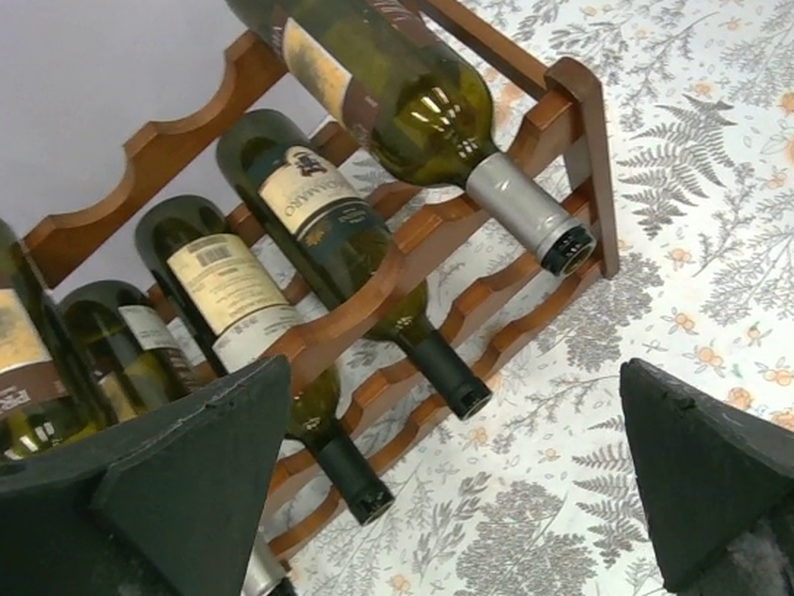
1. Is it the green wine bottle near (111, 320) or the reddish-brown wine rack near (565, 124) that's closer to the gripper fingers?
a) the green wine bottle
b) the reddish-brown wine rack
b
